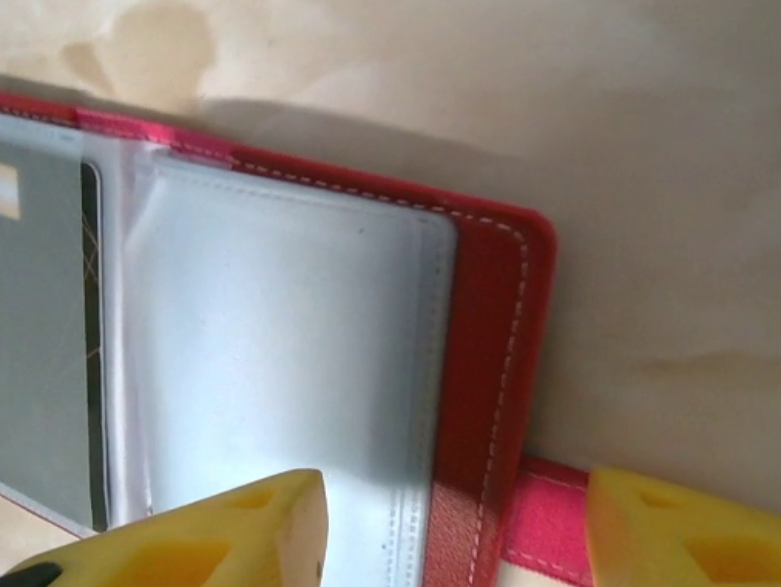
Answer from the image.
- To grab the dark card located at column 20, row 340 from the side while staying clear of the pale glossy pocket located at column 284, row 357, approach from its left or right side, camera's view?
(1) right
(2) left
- (2)
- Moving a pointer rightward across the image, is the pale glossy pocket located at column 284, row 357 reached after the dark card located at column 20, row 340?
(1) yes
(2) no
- (1)
